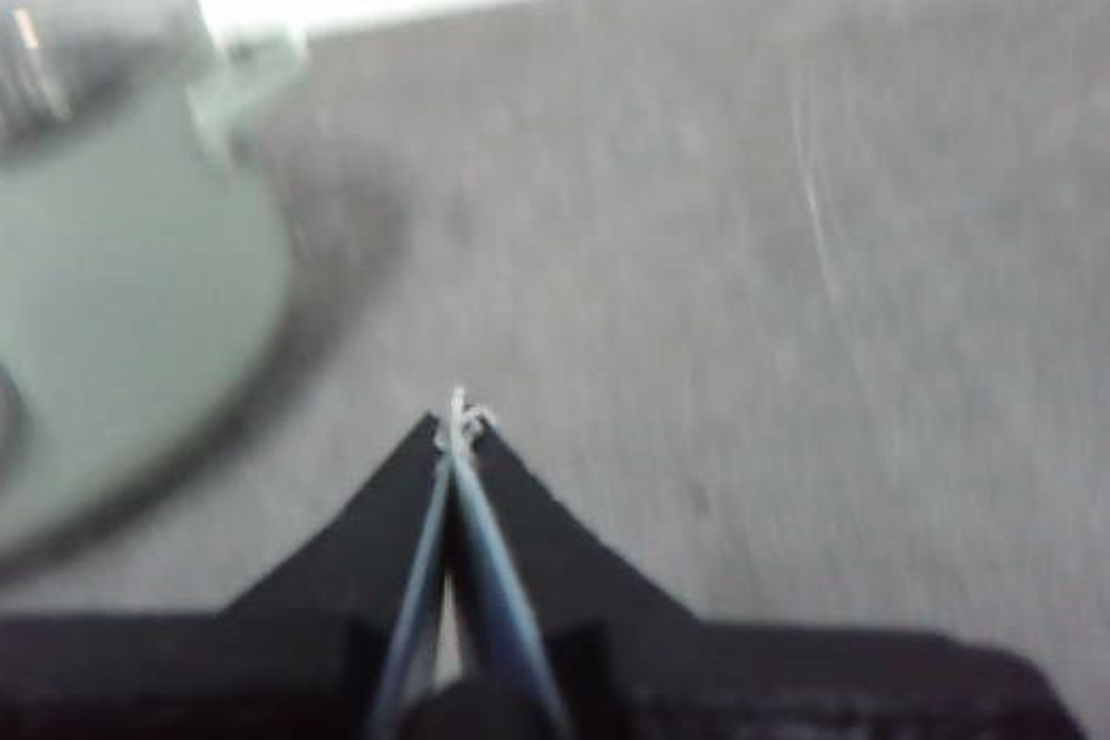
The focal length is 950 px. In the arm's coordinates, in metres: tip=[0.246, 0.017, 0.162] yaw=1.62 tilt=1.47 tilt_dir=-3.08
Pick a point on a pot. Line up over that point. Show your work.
Pot: at (3, 319)
Where the gripper would land: below the picture
Error right in the picture: about -0.139 m
Error up in the picture: about 0.129 m
Picture right, in the arm's axes = (cos(yaw), sin(yaw)) = (cos(1.62), sin(1.62)) = (-0.049, 0.999)
Picture up, in the arm's axes = (-sin(yaw), cos(yaw)) = (-0.999, -0.049)
Move = error right * picture right + error up * picture up = -0.139 * (-0.049, 0.999) + 0.129 * (-0.999, -0.049) = (-0.122, -0.145) m
New position = tip + move = (0.246, 0.017) + (-0.122, -0.145) = (0.124, -0.128) m
Length of the move = sqrt((-0.122)^2 + (-0.145)^2) = 0.189 m
Lined up before moving (within 0.02 m)? 0.189 >= 0.02, so no
